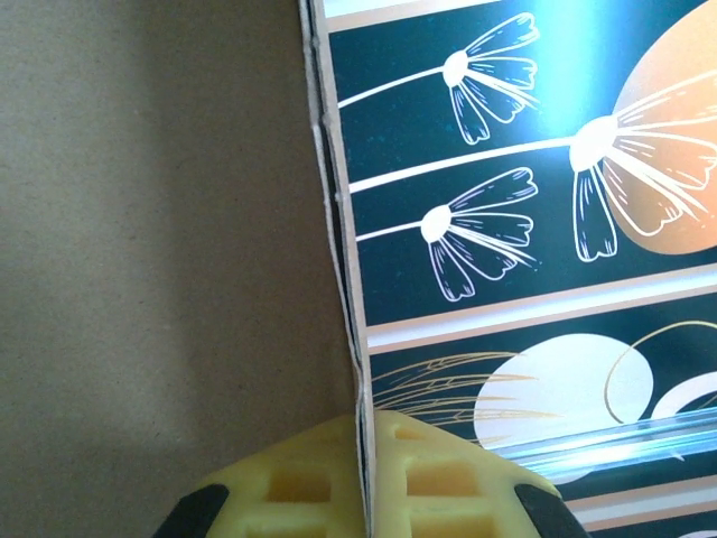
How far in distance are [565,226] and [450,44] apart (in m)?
0.23

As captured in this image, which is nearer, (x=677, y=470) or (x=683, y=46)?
(x=683, y=46)

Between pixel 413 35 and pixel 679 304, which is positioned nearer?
pixel 413 35

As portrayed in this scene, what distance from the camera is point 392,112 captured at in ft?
1.33

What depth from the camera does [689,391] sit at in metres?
0.62

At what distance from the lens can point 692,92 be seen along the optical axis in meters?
0.42

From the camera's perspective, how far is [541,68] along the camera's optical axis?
1.303 ft

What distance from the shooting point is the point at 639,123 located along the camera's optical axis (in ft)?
1.40

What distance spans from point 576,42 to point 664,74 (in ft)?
0.31

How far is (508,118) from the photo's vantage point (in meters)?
0.42

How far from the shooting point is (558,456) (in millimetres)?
636

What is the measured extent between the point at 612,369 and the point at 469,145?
1.236ft

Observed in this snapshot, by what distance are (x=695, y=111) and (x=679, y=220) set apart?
0.12 meters

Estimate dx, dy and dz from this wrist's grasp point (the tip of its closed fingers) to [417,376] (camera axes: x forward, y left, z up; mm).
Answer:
(474, -74, -97)

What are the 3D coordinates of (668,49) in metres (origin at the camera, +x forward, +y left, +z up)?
(0.397, -0.281, 0.202)

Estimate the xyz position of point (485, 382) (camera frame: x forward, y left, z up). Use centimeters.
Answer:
(58.2, -16.8, -14.4)

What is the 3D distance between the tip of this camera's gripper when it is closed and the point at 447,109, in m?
0.38

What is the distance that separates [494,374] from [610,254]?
203 millimetres

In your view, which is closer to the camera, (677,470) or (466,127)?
(466,127)

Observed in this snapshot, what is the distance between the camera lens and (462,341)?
1.787 ft

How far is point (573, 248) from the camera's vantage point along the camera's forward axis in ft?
1.61

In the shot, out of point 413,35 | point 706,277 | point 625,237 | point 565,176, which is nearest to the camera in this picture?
point 413,35

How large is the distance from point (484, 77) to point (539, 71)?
0.166ft

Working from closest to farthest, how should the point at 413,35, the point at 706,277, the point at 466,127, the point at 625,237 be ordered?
1. the point at 413,35
2. the point at 466,127
3. the point at 625,237
4. the point at 706,277

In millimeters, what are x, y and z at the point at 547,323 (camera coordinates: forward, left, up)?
(540, -232, -61)

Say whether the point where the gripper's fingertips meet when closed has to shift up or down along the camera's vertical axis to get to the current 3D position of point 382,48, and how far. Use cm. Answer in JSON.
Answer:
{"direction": "up", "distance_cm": 22.9}
